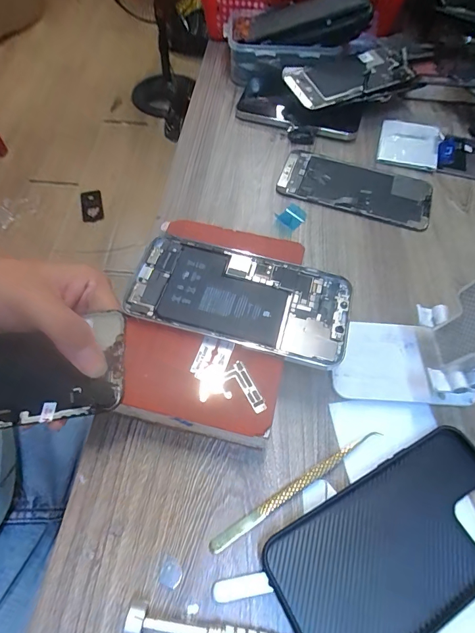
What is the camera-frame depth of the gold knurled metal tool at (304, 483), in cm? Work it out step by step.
Edges: (209, 550), (372, 432)
Actual size parallel to the image plane: about 13.4 cm
Size in the image = sqrt((372 - 209)^2 + (550 - 432)^2) = 201 px
Focal length: about 380 px
Depth = focal length * actual size / size in the image = 380 * 13.4 / 201 = 25.3 cm
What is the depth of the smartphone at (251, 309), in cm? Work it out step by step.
Edges: (137, 268), (348, 326)
Actual size parallel to the image plane: about 16.0 cm
Size in the image = sqrt((348 - 137)^2 + (326 - 268)^2) = 219 px
Depth = focal length * actual size / size in the image = 380 * 16.0 / 219 = 27.8 cm
